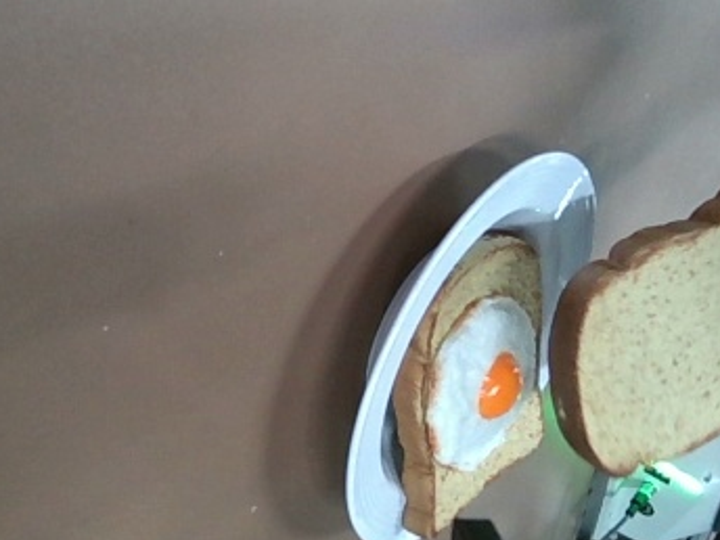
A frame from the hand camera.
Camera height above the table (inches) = 7.2
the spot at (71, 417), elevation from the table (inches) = 0.0
